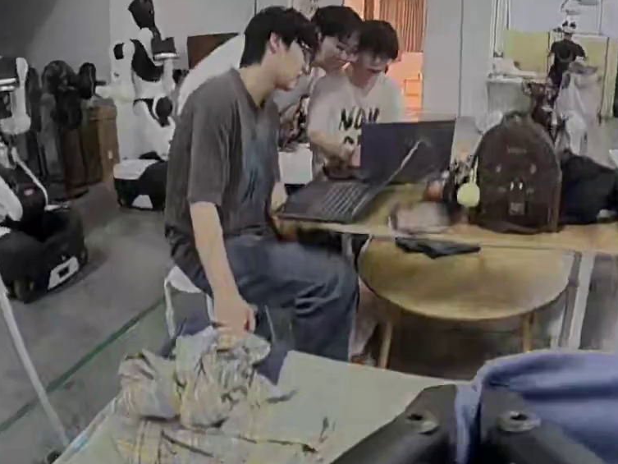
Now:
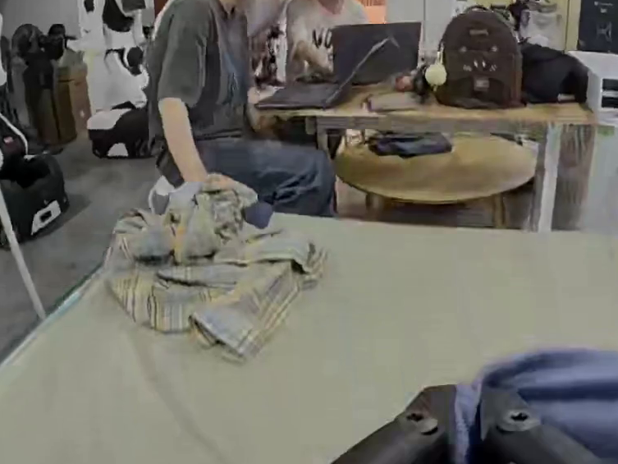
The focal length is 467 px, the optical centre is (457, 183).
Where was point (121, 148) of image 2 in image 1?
[145, 199]
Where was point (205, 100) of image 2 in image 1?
[228, 196]
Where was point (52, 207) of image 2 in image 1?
[70, 263]
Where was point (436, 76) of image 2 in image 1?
[469, 197]
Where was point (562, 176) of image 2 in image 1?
[595, 300]
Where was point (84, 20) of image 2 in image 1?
[114, 66]
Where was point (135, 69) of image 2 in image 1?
[163, 120]
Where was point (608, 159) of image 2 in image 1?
out of view
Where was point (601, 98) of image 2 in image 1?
out of view
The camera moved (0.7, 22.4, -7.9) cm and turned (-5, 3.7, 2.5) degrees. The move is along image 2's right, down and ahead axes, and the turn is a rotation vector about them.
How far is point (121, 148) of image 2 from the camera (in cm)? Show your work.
In image 1: (145, 199)
Lens distortion: too large to triangulate
Depth by eye ≈ 278.3 cm
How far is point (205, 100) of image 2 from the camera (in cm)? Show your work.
In image 1: (228, 196)
Lens distortion: too large to triangulate
Depth by eye ≈ 128.4 cm
